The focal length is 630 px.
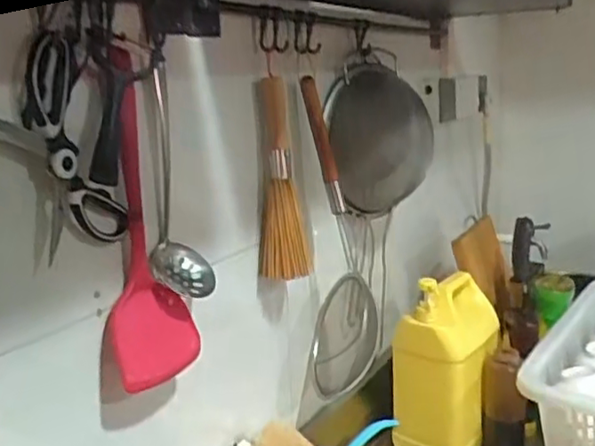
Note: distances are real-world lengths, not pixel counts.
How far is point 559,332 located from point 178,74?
2.531 ft

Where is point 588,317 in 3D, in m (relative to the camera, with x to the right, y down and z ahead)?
(0.515, 0.168, 1.124)

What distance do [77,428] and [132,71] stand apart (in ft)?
1.10

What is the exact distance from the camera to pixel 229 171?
75.1cm

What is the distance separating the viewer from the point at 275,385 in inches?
33.94

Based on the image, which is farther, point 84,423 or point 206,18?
point 206,18

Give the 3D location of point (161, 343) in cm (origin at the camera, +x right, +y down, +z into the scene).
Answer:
(-13.6, 12.0, 63.0)

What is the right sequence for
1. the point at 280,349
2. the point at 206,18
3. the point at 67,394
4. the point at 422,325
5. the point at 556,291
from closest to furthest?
the point at 67,394, the point at 206,18, the point at 280,349, the point at 422,325, the point at 556,291

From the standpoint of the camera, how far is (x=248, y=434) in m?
0.82

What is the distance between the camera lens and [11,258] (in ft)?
1.73

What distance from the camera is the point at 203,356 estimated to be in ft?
2.19

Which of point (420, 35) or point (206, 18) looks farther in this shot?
point (420, 35)

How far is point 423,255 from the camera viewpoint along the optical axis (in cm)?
140.5

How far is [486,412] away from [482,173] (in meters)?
0.73

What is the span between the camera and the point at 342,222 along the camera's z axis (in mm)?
985

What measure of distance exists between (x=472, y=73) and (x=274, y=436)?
2.987 feet

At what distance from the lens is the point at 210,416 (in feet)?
2.43

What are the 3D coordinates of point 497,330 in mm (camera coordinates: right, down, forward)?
(330, 178, 1045)

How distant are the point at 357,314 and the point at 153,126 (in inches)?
20.03

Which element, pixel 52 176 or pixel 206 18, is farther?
pixel 206 18

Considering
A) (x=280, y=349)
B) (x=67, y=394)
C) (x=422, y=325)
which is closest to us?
(x=67, y=394)

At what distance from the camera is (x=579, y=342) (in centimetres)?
105.8

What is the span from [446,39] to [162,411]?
87.9cm
